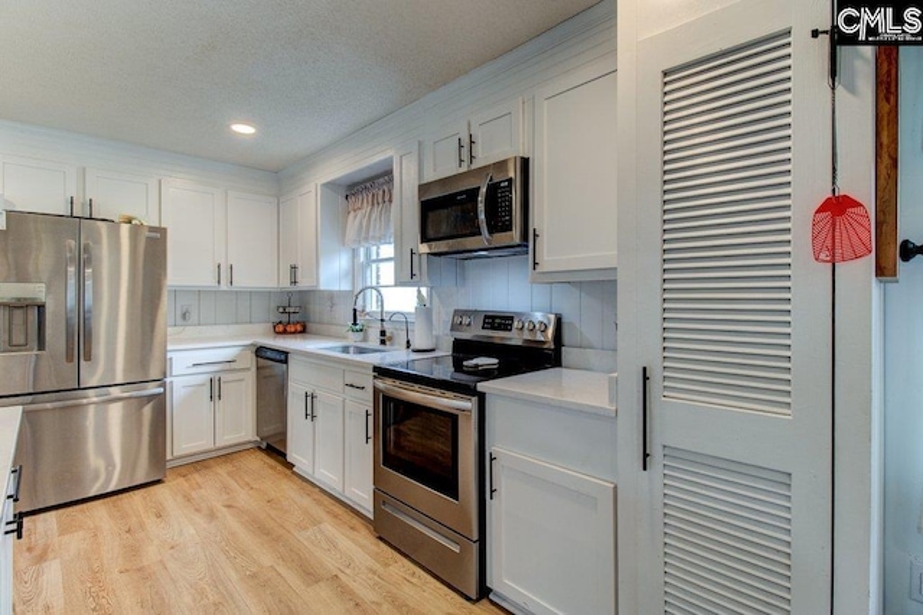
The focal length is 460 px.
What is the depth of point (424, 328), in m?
2.945
